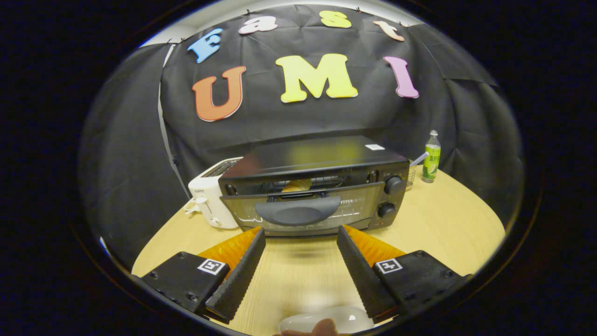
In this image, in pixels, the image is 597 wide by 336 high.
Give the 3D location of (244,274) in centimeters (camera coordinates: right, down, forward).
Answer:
(-4.0, 8.2, 7.1)

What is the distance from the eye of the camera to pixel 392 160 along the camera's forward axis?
207mm

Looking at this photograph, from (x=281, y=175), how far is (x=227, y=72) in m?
0.720

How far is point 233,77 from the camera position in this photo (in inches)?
20.58

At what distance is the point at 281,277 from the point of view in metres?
0.195

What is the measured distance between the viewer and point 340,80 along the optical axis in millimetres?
542

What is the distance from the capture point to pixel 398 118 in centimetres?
58.4

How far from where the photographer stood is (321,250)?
0.259m

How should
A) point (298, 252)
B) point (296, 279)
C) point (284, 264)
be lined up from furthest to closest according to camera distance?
point (298, 252) → point (284, 264) → point (296, 279)

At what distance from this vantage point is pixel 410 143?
0.626 metres

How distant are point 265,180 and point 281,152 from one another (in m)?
0.126

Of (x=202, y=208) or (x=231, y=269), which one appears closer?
(x=231, y=269)

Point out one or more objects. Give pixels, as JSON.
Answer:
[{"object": "part-open toaster oven", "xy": [313, 186]}]

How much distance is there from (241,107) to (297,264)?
2.234 ft

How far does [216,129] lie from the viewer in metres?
0.597

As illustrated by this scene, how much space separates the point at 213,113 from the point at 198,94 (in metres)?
0.180

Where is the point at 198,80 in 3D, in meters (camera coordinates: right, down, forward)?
(-0.557, -0.545, 0.499)

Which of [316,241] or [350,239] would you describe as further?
[316,241]
